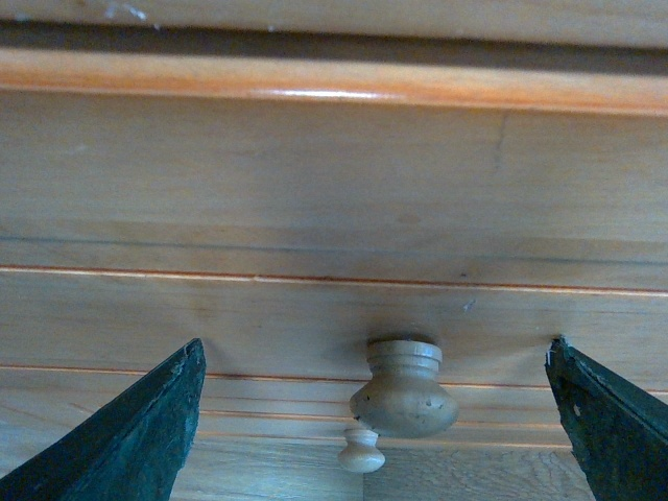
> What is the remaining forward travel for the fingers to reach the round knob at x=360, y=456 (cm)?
5.9 centimeters
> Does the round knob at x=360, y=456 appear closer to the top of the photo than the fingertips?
no
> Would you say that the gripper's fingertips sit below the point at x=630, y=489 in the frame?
no
